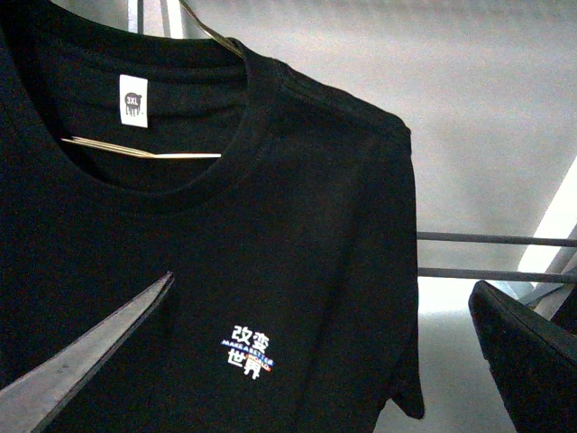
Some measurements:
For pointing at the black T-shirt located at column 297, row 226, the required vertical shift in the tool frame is down.
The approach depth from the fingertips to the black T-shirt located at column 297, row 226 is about 5.8 inches.
